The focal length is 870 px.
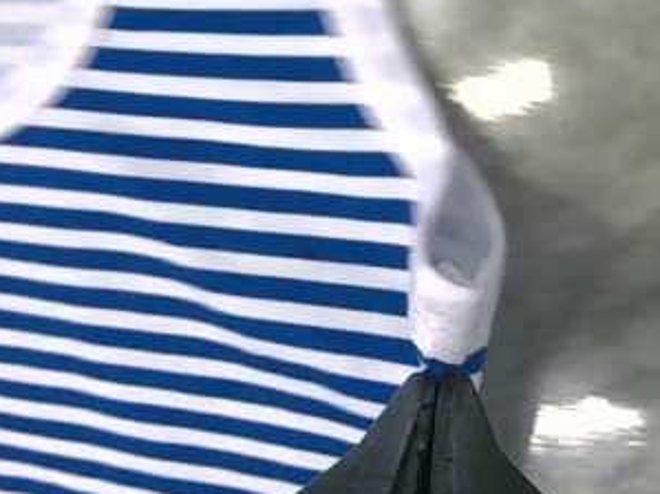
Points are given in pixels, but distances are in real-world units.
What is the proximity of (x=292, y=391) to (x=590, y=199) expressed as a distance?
0.08m

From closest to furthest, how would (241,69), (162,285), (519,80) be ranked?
(519,80)
(241,69)
(162,285)

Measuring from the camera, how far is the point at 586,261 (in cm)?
16.7

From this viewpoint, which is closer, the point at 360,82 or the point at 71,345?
the point at 360,82

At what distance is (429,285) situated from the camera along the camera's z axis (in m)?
0.16

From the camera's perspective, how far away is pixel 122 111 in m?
0.21

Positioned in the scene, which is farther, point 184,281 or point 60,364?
point 60,364

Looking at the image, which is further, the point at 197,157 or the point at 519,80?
the point at 197,157

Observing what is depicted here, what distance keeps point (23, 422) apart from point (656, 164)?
176 millimetres

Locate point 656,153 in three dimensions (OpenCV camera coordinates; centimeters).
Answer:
(6.1, -1.8, 15.7)

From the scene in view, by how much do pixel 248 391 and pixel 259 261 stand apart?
0.03 meters

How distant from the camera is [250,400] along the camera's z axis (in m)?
0.21

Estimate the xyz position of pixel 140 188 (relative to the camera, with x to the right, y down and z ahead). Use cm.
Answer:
(-4.3, -1.3, 20.9)

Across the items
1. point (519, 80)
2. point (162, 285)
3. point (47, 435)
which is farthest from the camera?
point (47, 435)

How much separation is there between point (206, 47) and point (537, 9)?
0.07 metres

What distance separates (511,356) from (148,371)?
9.1cm

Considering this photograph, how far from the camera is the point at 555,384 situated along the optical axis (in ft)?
0.57

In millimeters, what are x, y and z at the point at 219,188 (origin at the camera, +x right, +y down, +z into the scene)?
(-24, -13, 199)

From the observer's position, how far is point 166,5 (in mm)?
197

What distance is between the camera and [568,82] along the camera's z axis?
16.2 centimetres

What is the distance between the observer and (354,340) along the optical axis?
7.46 inches

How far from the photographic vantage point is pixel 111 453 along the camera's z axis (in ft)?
0.76

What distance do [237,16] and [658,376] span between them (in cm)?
11.5
